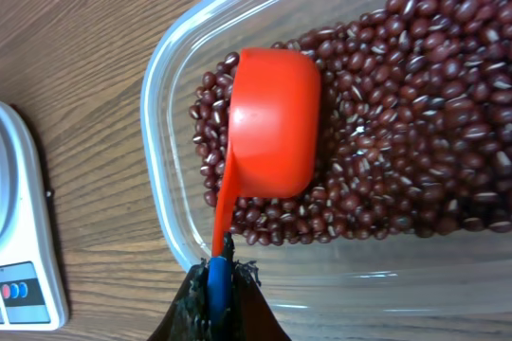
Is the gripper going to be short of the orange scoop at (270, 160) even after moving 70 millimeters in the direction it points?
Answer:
No.
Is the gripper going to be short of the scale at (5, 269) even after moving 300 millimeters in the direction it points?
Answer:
No.
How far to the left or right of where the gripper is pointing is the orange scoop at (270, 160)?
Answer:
1.5 centimeters right.
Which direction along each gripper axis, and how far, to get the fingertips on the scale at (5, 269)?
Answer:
20.4 centimeters left, 12.7 centimeters down, 14.0 centimeters forward.
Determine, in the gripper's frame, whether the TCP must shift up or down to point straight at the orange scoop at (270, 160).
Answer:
Up.
